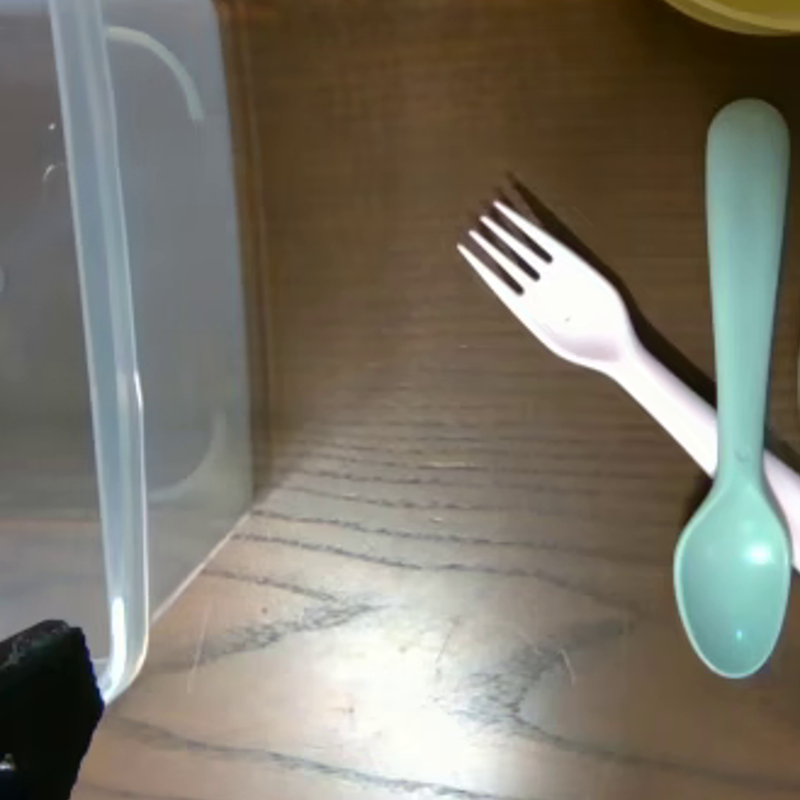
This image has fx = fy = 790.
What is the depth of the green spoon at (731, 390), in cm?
23.1
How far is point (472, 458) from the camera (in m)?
0.246
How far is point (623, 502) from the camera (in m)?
0.242
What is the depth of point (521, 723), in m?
0.259
